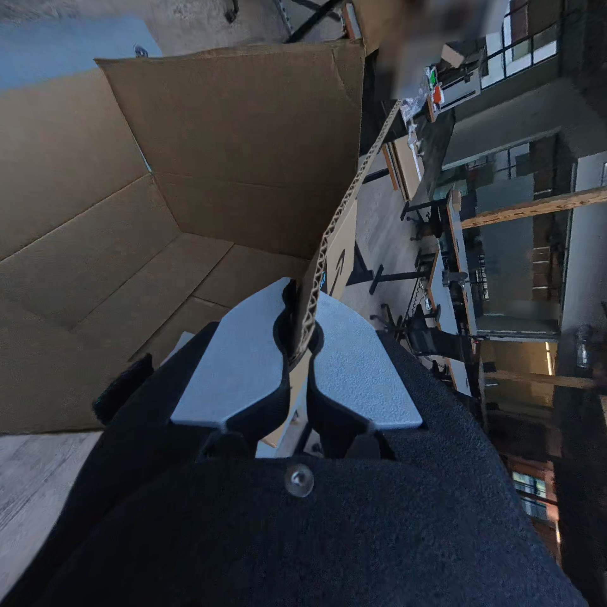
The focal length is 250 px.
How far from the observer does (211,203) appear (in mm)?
338

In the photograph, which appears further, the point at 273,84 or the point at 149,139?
the point at 149,139

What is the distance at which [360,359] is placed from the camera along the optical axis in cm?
8.1

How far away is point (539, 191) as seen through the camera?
4956 mm

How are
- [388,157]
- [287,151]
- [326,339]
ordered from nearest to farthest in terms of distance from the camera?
[326,339] < [287,151] < [388,157]

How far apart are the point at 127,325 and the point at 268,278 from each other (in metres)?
0.180

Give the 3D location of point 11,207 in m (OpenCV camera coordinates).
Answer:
(-0.281, -0.092, 0.245)

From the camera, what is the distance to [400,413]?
2.58 inches

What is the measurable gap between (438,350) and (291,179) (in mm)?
3249

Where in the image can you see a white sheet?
(184, 341)

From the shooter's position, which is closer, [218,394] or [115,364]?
[218,394]

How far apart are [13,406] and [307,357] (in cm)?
23.1

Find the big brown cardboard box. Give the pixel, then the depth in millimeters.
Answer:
(203,157), 291 millimeters

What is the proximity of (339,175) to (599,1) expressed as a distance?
8.947m

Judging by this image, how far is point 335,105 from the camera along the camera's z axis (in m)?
0.197

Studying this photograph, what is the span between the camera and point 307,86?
0.645 ft

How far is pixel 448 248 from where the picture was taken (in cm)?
443.9

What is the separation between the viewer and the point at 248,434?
6.7 centimetres

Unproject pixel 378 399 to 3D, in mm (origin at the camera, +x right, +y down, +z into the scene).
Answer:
(20, 26, 69)
